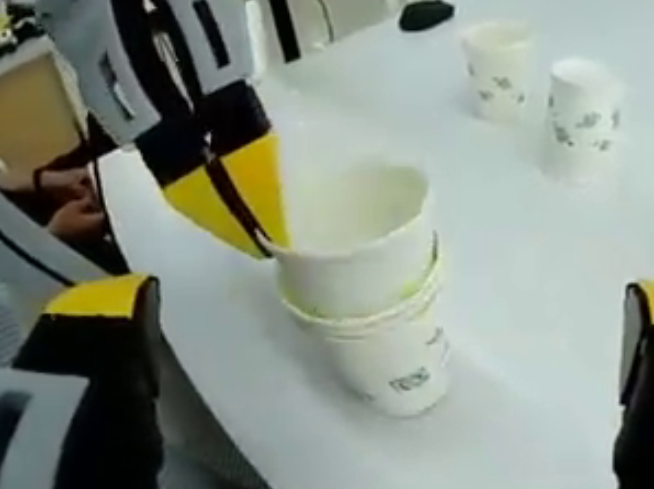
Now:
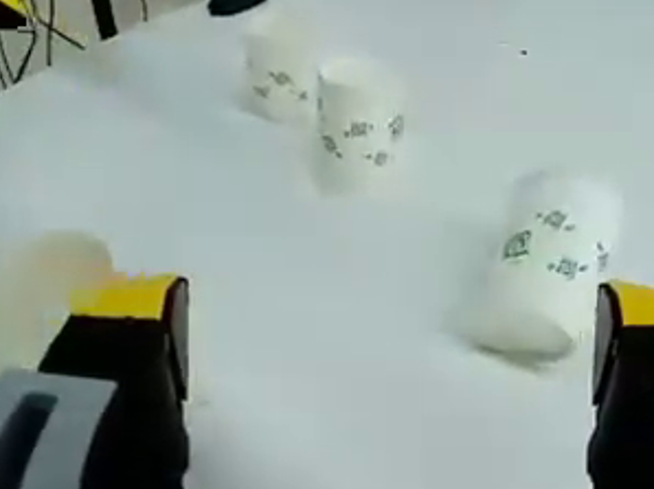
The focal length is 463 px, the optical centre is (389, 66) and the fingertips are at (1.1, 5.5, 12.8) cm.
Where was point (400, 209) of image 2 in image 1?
[622, 190]
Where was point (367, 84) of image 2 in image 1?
[591, 81]
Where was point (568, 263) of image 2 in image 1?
out of view
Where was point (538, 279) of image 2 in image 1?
out of view
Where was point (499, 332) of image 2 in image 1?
out of view
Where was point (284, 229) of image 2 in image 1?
[524, 211]
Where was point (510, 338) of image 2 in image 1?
out of view
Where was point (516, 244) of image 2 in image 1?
out of view
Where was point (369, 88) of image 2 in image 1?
[593, 85]
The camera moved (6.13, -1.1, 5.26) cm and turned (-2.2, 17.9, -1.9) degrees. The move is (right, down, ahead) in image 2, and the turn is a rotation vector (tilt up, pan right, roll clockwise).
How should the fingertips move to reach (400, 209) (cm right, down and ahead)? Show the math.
Same point in image 1: (622, 190)
Lens distortion: too large to triangulate
Depth by eye ≈ 30.7 cm
Right of the camera ≈ 0.7 cm
Down from the camera ≈ 9.8 cm
Offset = (right, down, depth) − fingertips = (0.7, 9.8, 30.7) − (1.1, 5.5, 12.8) = (-0.4, 4.3, 17.9) cm
Between the fingers? no
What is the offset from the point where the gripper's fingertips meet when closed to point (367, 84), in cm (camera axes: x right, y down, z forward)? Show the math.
Same point in image 1: (591, 81)
Lens distortion: too large to triangulate
Depth by eye ≈ 29.9 cm
Right of the camera = (x − centre x) × depth ÷ focal length = (367 − 389) × 29.9 ÷ 463 = -1.4 cm
Down from the camera = (y − centre y) × depth ÷ focal length = (84 − 66) × 29.9 ÷ 463 = 1.2 cm
Offset = (right, down, depth) − fingertips = (-1.4, 1.2, 29.9) − (1.1, 5.5, 12.8) = (-2.5, -4.3, 17.1) cm
Between the fingers? no
